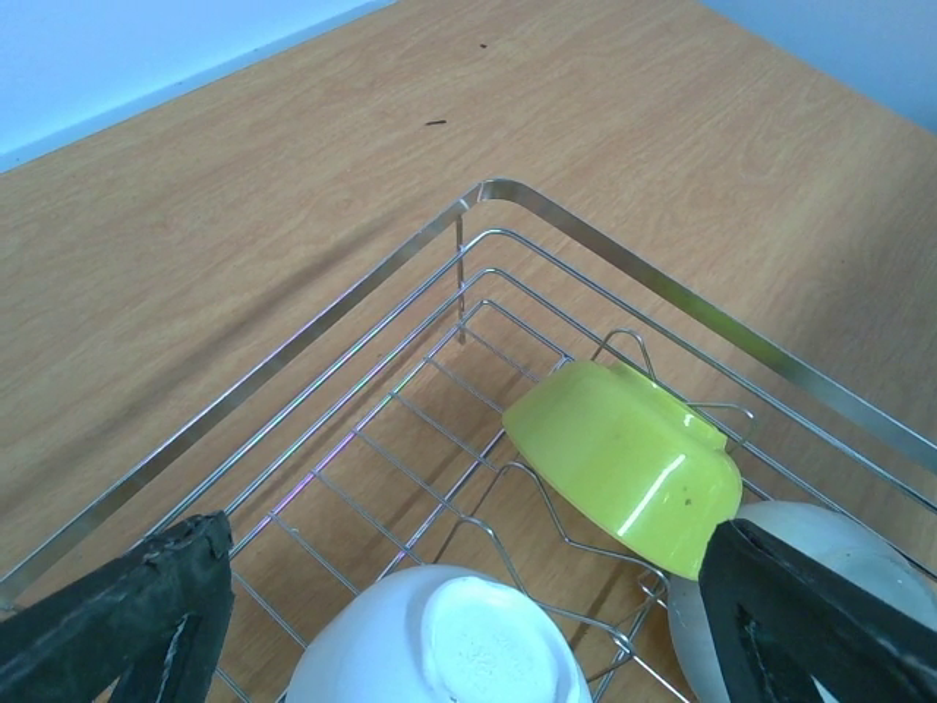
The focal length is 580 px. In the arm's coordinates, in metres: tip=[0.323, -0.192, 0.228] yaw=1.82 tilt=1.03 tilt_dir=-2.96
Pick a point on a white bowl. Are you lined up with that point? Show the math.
White bowl: at (851, 549)
Going straight down, the gripper lands at: (429, 628)
Error right in the picture: about 0.174 m
Error up in the picture: about 0.036 m
Picture right, in the arm's axes = (cos(yaw), sin(yaw)) = (cos(1.82), sin(1.82)) = (-0.247, 0.969)
Picture up, in the arm's axes = (-sin(yaw), cos(yaw)) = (-0.969, -0.247)
Move = error right * picture right + error up * picture up = 0.174 * (-0.247, 0.969) + 0.036 * (-0.969, -0.247) = (-0.078, 0.160) m
New position = tip + move = (0.323, -0.192) + (-0.078, 0.160) = (0.245, -0.032) m
Distance to move = sqrt((-0.078)^2 + 0.160^2) = 0.178 m
Lined up (within 0.02 m)? 0.178 >= 0.02, so no
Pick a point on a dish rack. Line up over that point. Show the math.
Dish rack: at (385, 469)
Going straight down, the gripper lands at: (429, 628)
Error right in the picture: about -0.022 m
Error up in the picture: about 0.094 m
Picture right, in the arm's axes = (cos(yaw), sin(yaw)) = (cos(1.82), sin(1.82)) = (-0.247, 0.969)
Picture up, in the arm's axes = (-sin(yaw), cos(yaw)) = (-0.969, -0.247)
Move = error right * picture right + error up * picture up = -0.022 * (-0.247, 0.969) + 0.094 * (-0.969, -0.247) = (-0.086, -0.045) m
New position = tip + move = (0.323, -0.192) + (-0.086, -0.045) = (0.237, -0.237) m
Distance to move = sqrt((-0.086)^2 + (-0.045)^2) = 0.097 m
Lined up before moving (within 0.02 m)? 0.097 >= 0.02, so no
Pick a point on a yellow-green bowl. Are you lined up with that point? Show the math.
Yellow-green bowl: at (620, 447)
Going straight down, the gripper lands at: (429, 628)
Error right in the picture: about 0.069 m
Error up in the picture: about 0.064 m
Picture right, in the arm's axes = (cos(yaw), sin(yaw)) = (cos(1.82), sin(1.82)) = (-0.247, 0.969)
Picture up, in the arm's axes = (-sin(yaw), cos(yaw)) = (-0.969, -0.247)
Move = error right * picture right + error up * picture up = 0.069 * (-0.247, 0.969) + 0.064 * (-0.969, -0.247) = (-0.079, 0.051) m
New position = tip + move = (0.323, -0.192) + (-0.079, 0.051) = (0.244, -0.141) m
Distance to move = sqrt((-0.079)^2 + 0.051^2) = 0.094 m
Lined up (within 0.02 m)? 0.094 >= 0.02, so no
